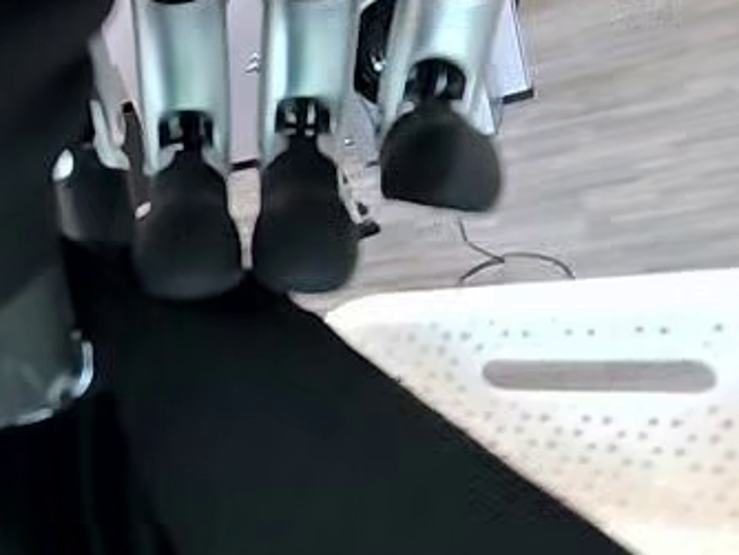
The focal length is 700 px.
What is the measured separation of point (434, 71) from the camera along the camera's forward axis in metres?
0.120

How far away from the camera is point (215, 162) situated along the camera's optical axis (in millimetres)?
121

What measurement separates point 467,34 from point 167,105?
0.052m

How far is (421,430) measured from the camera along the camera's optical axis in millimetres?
84

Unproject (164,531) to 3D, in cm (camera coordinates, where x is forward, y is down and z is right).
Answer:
(7.7, 2.9, -2.3)

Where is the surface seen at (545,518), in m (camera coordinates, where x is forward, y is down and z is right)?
(0.079, 0.025, 0.017)

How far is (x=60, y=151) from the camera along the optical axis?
2.83 inches

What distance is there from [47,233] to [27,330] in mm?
13

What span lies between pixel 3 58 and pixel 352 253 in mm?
70

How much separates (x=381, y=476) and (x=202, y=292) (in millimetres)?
34

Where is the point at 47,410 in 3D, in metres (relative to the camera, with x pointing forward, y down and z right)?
(0.084, 0.017, -0.041)

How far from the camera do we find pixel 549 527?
7.9 cm

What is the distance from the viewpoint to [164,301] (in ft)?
0.300

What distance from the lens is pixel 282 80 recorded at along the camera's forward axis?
0.408 feet

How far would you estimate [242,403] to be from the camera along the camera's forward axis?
3.25 inches

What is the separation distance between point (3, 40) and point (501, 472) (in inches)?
2.66

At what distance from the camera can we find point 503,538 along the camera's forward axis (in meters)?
0.077

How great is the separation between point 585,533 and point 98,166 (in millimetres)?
101
